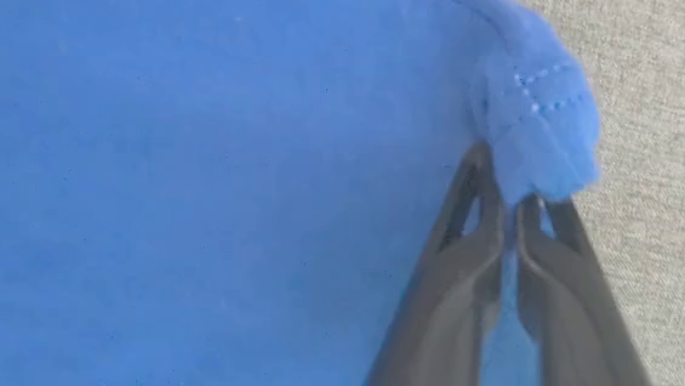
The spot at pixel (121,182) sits 167 mm from the camera.
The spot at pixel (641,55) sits 151 mm from the camera.
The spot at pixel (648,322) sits 161 mm from the camera.
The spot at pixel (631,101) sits 153 mm from the camera.
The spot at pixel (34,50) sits 162 mm from the camera.
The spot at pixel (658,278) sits 159 mm from the camera.
